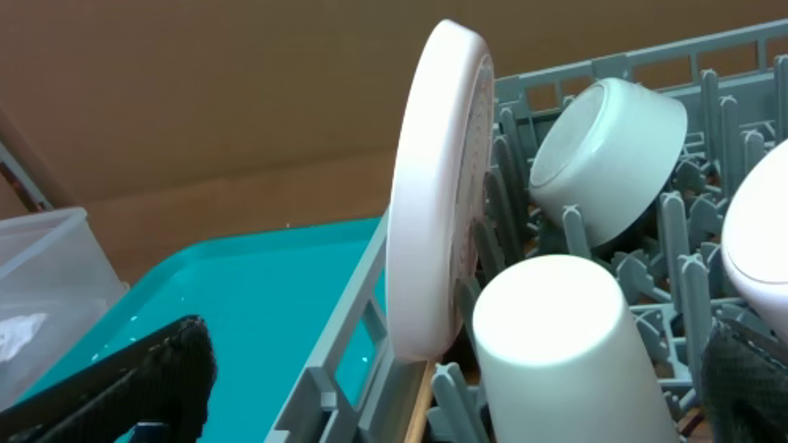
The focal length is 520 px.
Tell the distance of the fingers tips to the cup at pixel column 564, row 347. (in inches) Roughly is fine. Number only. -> 3
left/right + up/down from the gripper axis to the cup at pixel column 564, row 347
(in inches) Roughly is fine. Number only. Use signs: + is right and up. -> 1, -2
